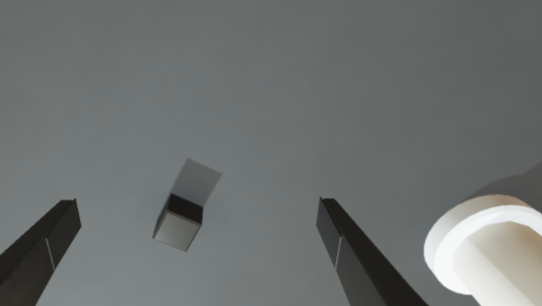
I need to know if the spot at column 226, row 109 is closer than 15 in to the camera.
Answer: yes
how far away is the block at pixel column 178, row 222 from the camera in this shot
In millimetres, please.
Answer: 264 mm
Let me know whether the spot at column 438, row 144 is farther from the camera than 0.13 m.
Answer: yes
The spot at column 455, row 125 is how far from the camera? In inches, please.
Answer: 11.6 in
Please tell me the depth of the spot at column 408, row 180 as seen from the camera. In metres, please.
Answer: 0.309 m
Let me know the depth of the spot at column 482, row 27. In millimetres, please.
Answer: 271 mm
